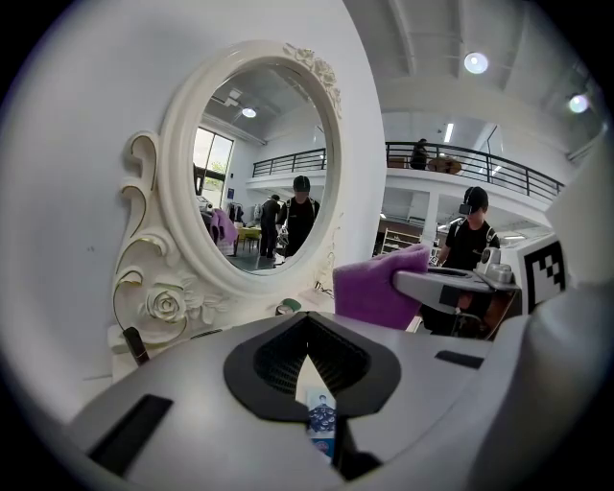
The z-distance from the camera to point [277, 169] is 5.11 m.
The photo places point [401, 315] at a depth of 0.16 m.
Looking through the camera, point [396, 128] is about 3.42 m away.
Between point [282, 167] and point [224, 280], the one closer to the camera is point [224, 280].
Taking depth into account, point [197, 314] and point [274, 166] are 5.97 m apart.
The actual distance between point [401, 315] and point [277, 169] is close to 5.89 m.
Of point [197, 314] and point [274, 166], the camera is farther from point [274, 166].
